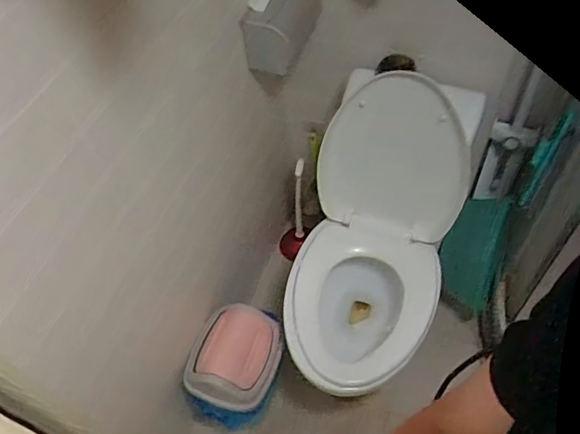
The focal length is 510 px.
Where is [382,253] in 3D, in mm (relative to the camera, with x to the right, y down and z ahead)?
(247, 97, 1363)

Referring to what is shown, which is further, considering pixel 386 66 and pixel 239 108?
pixel 239 108

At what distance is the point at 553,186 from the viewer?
1193mm

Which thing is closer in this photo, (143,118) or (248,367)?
(248,367)

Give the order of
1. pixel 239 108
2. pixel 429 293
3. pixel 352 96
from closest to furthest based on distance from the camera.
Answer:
1. pixel 352 96
2. pixel 429 293
3. pixel 239 108

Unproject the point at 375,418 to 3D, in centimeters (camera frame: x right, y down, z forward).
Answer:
(24.2, 57.3, 145.6)

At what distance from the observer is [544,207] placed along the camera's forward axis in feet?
4.057

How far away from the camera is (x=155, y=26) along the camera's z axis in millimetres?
1083

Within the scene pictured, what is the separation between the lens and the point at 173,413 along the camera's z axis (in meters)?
1.345

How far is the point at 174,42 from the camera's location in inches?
46.35

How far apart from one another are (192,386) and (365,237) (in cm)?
57.3

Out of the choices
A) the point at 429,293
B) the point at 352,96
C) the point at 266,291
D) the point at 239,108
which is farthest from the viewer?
the point at 266,291

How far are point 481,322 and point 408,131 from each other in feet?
1.994

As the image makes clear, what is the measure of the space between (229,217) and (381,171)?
51.4 centimetres

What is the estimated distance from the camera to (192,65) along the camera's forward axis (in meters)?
1.257

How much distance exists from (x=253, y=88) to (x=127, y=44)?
0.348 meters

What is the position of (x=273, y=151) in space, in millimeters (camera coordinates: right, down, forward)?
(-51, -201, 1570)

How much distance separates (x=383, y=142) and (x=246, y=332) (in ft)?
1.915

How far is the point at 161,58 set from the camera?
1.212 m

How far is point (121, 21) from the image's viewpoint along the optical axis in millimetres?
1009

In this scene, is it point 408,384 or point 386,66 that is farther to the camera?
point 408,384

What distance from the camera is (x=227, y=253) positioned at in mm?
1688

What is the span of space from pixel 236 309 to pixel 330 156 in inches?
17.94
